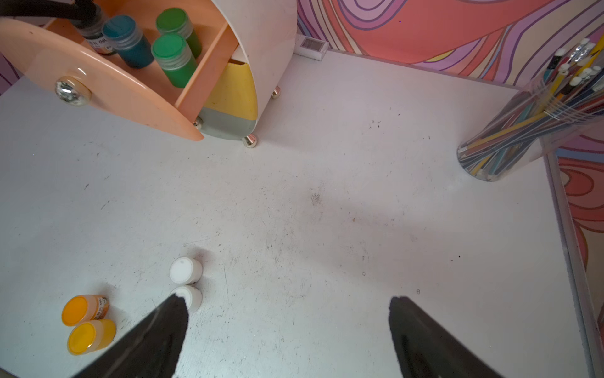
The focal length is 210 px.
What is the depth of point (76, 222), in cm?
35.1
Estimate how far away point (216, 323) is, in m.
0.29
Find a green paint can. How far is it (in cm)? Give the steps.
Position in the image: (170, 50)
Edge pixels: (162, 68), (190, 49)
Apparent span = √((190 - 162)² + (68 - 49)²) = 34 px
Physical span ≈ 3.4 cm
Distance from the camera = focal length × physical span / apparent span = 210 × 3.4 / 34 = 21.0 cm
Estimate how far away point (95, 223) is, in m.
0.35
